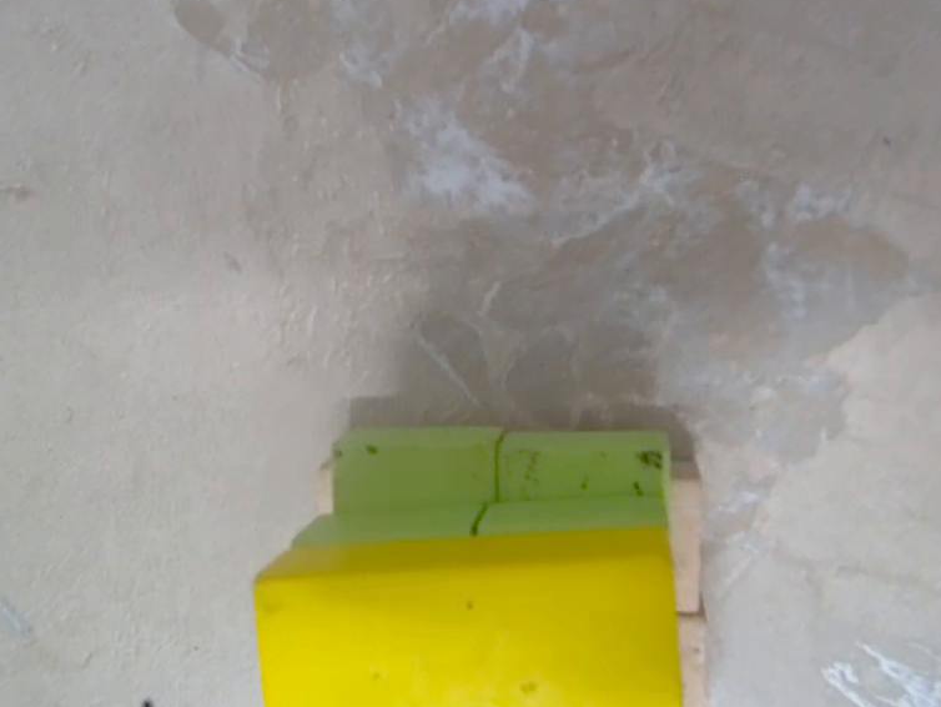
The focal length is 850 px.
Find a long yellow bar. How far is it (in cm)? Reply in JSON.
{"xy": [472, 662], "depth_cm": 11.8}
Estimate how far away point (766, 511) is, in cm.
17.3
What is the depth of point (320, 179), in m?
0.18
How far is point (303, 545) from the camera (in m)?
0.14
